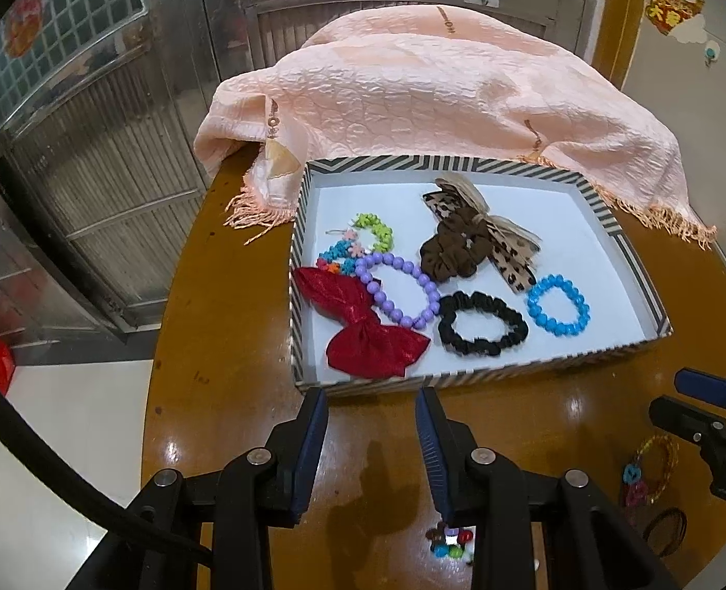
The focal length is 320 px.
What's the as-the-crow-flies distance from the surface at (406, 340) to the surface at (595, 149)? 39.1 centimetres.
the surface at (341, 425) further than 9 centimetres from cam Yep.
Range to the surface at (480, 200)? 27.1 centimetres.
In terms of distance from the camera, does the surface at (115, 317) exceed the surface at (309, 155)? Yep.
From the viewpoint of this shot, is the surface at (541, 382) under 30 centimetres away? Yep.
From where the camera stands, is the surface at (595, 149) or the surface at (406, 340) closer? The surface at (406, 340).
